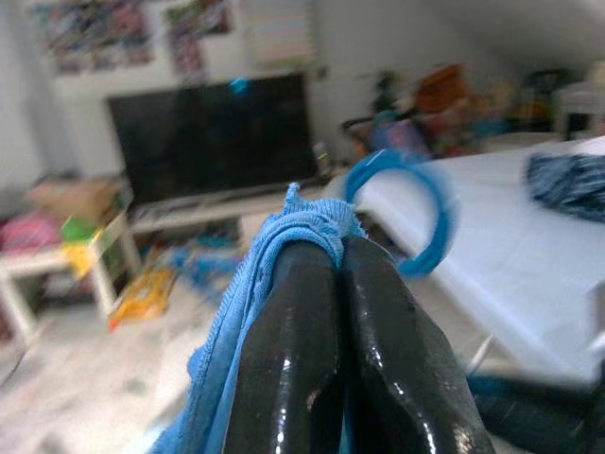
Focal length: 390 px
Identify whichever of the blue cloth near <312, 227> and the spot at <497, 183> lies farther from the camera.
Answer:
The spot at <497, 183>.
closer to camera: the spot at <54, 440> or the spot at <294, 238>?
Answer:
The spot at <294, 238>.
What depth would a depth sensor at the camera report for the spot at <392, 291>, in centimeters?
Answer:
7 cm.
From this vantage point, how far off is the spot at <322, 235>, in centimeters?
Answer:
9 cm.
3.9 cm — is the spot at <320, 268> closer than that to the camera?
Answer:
No.
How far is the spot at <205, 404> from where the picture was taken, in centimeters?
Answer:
9 cm.
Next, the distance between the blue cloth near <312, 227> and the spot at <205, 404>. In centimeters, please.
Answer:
5 cm.
